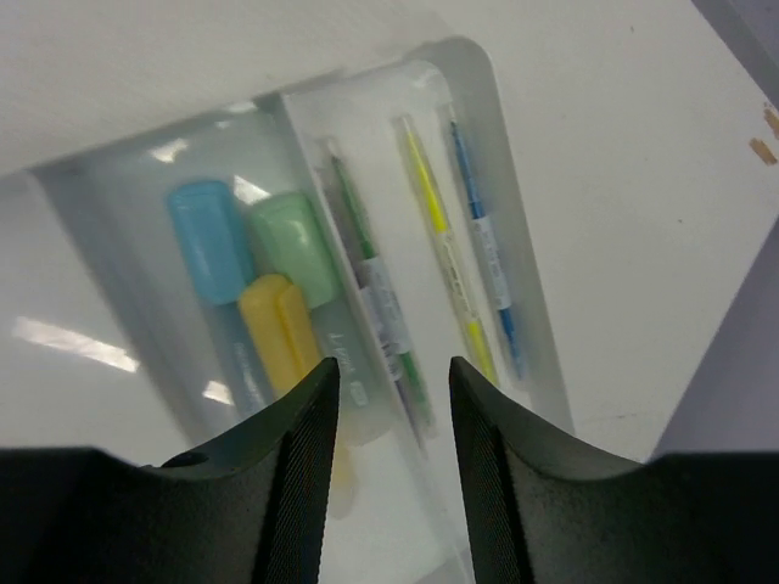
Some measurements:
Q1. State the lateral offset of the green stick at pixel (377, 284) with respect to the gripper tips.
A1. Left: 0.3 inches.

Q2. Is the gripper pointing at the green pen at pixel (375, 309) tightly enough, meaning within 1 inch?
A2. No.

Q3. Right or left: which way to slide the gripper toward the yellow marker at pixel (274, 331)?
A3. Left.

Q4. The gripper must shift which way to line up with the yellow-green pen at pixel (441, 250), left or right?
A4. Right.

Q5. does the gripper's pointing line pass within 1 inch of the blue pen at pixel (489, 262)
A5. No.

Q6. how far do the fingers have to go forward to get to the yellow marker at pixel (274, 331)
A6. ~1.0 inches.

Q7. How far across, left or right, is the light-blue stick at pixel (209, 256) from the jaws?
A7. Left: 2.7 inches.

Q8. Teleop check — nudging the hand 3 inches forward, would it still be short of the light-blue stick at pixel (209, 256)?
A8. No.

